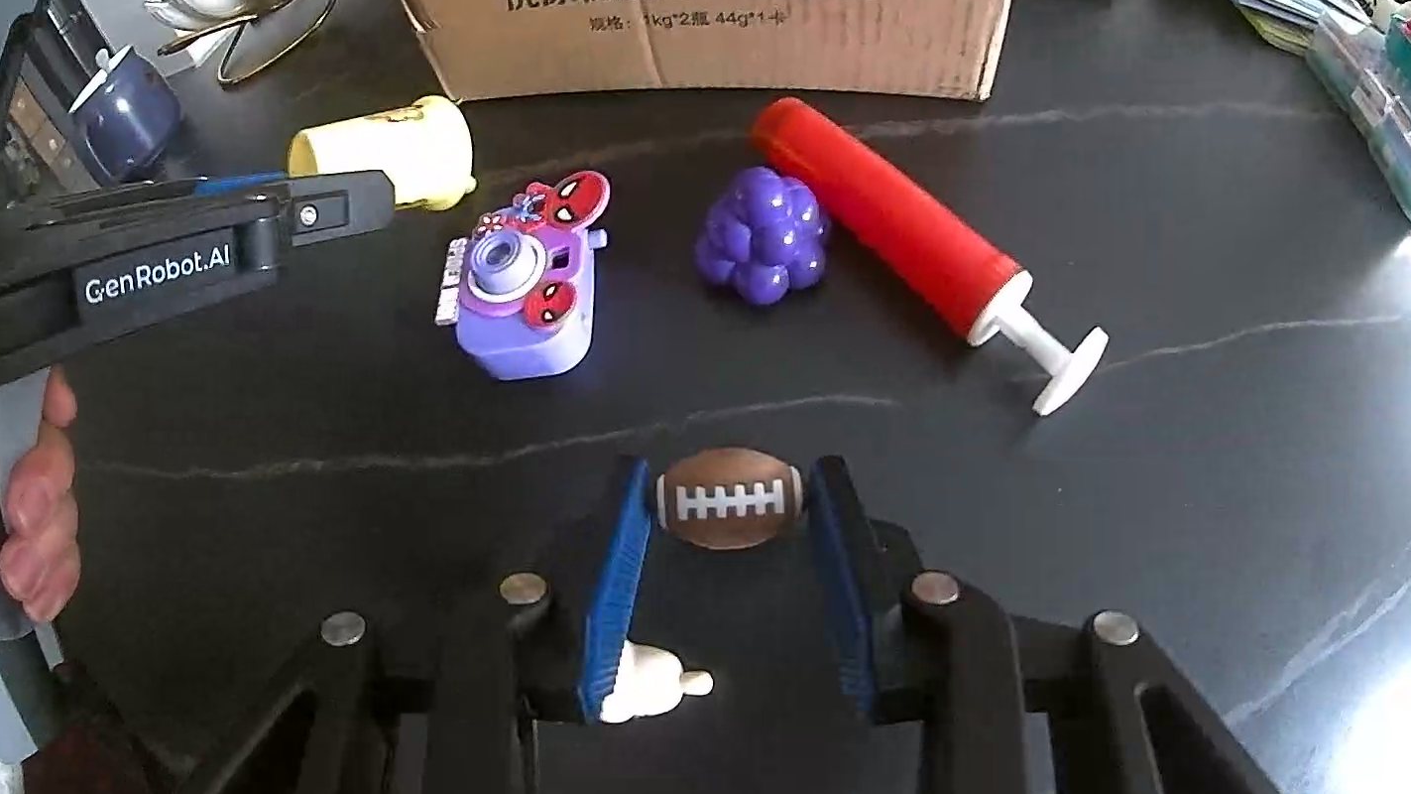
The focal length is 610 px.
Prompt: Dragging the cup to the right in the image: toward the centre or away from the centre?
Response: Toward the centre

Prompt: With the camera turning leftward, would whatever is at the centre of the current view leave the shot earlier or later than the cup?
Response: Earlier

